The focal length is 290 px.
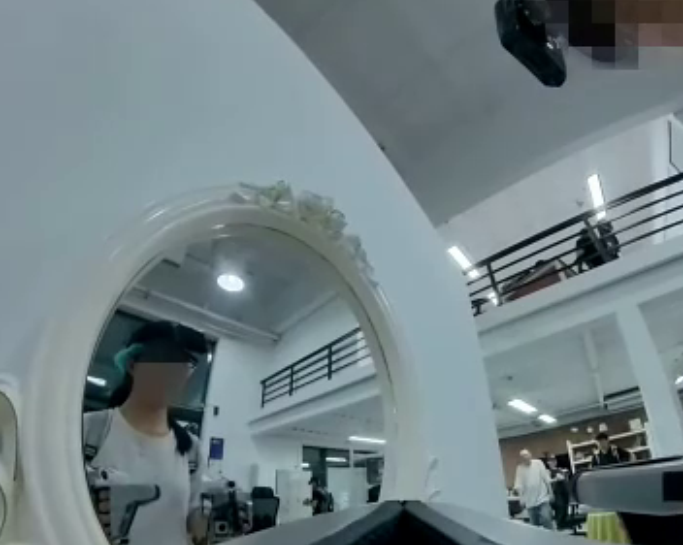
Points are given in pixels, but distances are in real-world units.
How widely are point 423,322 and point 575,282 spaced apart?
8.582 feet

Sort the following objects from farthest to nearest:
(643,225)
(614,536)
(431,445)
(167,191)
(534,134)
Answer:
1. (534,134)
2. (643,225)
3. (614,536)
4. (431,445)
5. (167,191)

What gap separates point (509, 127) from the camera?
3594 mm

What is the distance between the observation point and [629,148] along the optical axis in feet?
10.284

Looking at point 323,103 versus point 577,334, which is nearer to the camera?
point 323,103

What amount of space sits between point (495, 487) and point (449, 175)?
4.353m

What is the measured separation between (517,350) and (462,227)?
2576mm

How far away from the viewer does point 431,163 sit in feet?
13.938

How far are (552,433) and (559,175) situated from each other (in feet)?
17.462

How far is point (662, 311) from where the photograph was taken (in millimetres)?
1900

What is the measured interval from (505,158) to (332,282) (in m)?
4.353

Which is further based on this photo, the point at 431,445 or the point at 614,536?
the point at 614,536

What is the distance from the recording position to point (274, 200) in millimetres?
488

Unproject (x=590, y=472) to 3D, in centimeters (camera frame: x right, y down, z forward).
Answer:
(16.9, 12.8, 12.2)

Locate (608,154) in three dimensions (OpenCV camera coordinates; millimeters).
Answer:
(3721, -2031, 3316)

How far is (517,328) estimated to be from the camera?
2.638 metres

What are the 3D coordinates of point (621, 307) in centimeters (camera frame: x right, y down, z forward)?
(251.8, 15.7, 195.5)

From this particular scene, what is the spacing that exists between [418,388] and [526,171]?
4.555m

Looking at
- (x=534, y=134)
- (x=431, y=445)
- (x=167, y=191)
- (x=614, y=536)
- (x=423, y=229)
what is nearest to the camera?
(x=167, y=191)

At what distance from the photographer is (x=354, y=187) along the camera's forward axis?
808mm

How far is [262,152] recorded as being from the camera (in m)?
0.586

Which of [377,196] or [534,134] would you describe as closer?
[377,196]

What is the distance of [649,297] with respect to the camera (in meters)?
1.804
